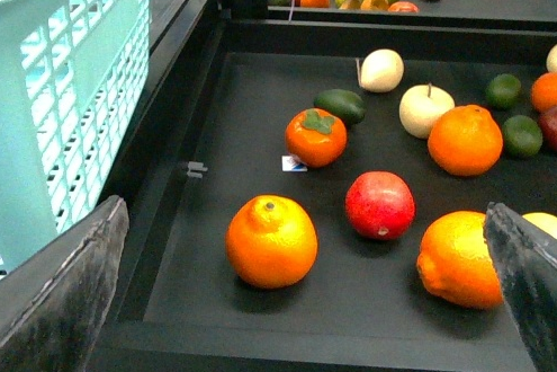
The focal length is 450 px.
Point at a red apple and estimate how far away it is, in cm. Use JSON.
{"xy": [379, 200], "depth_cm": 51.9}
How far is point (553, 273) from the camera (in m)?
0.079
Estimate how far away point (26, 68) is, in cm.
20.5
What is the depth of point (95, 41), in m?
0.310
